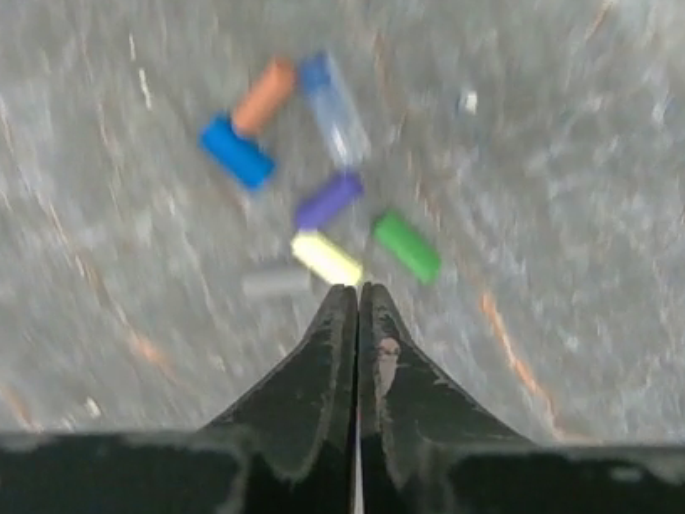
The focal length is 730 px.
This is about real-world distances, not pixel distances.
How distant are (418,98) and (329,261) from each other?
0.253 ft

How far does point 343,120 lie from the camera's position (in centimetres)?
27.1

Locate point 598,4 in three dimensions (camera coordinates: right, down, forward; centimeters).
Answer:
(8.5, -8.4, 23.3)

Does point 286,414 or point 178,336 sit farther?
point 178,336

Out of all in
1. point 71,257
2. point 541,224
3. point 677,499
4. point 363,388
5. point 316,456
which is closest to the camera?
point 677,499

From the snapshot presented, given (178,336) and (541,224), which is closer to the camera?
(541,224)

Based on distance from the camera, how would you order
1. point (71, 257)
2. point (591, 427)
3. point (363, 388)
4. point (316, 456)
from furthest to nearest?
point (71, 257) > point (591, 427) > point (363, 388) > point (316, 456)

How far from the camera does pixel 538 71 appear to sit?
0.816ft

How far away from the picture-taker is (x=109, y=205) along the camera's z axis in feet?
1.068

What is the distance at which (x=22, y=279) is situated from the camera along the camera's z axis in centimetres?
36.1

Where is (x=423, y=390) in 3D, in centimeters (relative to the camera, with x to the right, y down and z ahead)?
(1.0, 1.7, 9.2)

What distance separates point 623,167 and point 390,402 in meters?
0.199

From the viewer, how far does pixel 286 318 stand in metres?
0.328

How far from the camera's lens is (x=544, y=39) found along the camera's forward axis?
0.243m

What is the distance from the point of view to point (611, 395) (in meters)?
0.301

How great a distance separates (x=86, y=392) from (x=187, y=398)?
58 millimetres

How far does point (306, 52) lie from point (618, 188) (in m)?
0.126

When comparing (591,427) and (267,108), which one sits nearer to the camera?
(267,108)

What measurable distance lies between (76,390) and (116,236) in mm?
102

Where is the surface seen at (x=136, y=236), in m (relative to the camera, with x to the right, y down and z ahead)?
(-0.092, -0.010, 0.330)

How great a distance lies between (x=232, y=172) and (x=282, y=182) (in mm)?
21

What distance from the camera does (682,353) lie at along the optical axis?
284mm

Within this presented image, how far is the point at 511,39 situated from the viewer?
0.246 meters
